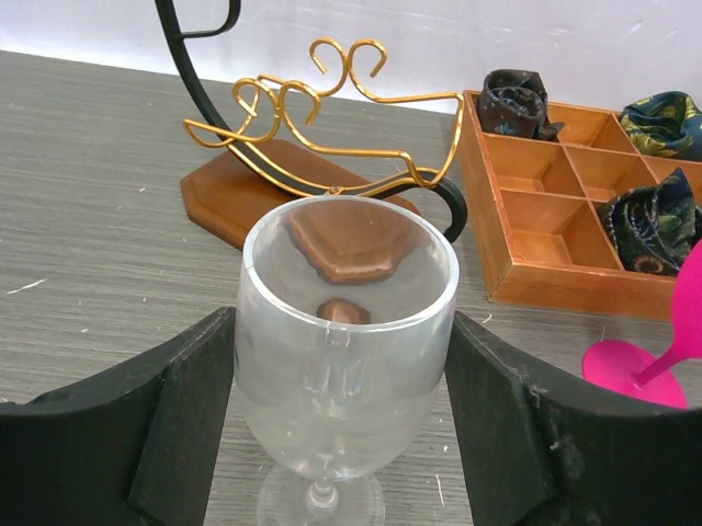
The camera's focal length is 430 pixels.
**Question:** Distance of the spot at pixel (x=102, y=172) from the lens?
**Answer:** approximately 39.2 cm

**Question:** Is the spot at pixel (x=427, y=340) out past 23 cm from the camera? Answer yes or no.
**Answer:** no

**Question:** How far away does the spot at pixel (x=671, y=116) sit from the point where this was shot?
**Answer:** approximately 44.9 cm

